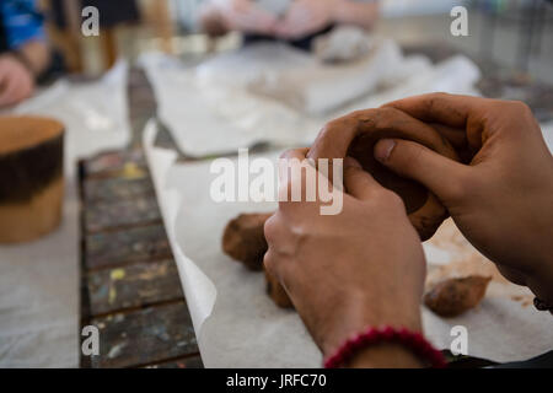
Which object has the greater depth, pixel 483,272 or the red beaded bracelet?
pixel 483,272
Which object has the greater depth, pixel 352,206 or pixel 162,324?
pixel 162,324
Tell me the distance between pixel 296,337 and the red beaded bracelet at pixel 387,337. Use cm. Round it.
16 cm
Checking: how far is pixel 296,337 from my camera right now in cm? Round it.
58 cm
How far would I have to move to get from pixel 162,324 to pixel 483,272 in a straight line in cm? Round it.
27 cm
